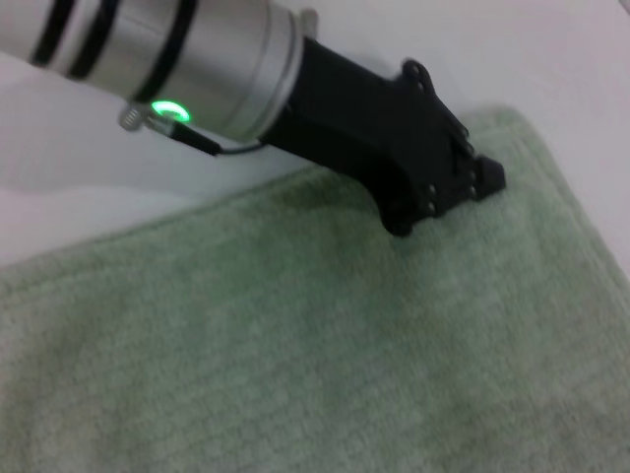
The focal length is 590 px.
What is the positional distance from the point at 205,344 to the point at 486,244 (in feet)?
0.509

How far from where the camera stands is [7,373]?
26.0cm

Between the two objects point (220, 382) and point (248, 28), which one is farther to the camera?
point (220, 382)

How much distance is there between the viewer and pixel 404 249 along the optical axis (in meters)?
0.312

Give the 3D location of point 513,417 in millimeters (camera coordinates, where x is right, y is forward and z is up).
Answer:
(91, 286, -85)

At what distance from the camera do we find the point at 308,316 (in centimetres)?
29.1

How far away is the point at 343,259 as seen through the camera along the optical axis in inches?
12.01

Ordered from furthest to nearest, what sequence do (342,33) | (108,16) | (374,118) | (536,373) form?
1. (342,33)
2. (536,373)
3. (374,118)
4. (108,16)

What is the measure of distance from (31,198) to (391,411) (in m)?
0.207

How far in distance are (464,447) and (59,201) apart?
0.232m

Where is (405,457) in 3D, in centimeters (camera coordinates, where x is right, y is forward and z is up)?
(3.8, 27.1, -9.9)

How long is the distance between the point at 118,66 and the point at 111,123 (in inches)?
5.42

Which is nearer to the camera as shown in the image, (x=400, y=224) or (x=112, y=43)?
(x=112, y=43)

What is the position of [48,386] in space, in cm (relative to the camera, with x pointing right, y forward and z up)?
(-11.9, 26.1, -6.5)

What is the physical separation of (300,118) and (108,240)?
125 mm

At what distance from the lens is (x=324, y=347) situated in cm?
28.6

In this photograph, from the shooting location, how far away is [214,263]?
0.969 ft

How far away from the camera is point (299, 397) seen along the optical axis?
27.5 centimetres

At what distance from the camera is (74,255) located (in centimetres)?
28.5

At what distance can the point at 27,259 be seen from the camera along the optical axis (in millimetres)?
288

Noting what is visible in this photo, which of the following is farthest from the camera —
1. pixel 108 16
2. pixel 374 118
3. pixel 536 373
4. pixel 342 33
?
pixel 342 33

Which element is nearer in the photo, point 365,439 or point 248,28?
point 248,28

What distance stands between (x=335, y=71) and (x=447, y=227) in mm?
122
